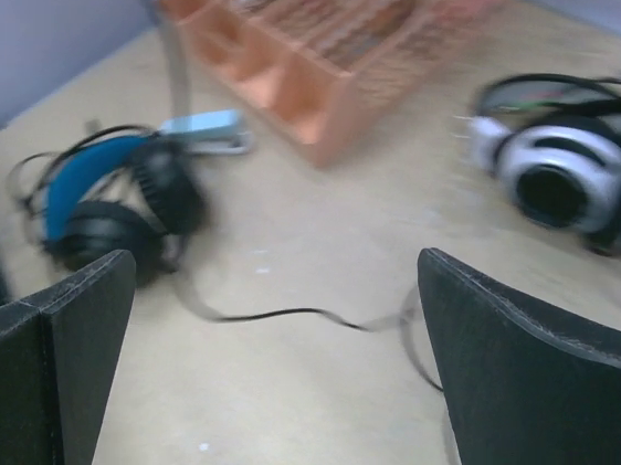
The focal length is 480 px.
Which would a vertical shutter slit moving right-to-left across the frame expose first, the blue-headband headphones at [91, 226] or the white-and-black headphones at [601, 171]?
Answer:
the white-and-black headphones
Scanning the photo from right to left, which object comes up first: the blue-headband headphones at [91, 226] or the white-and-black headphones at [601, 171]?
Answer:
the white-and-black headphones
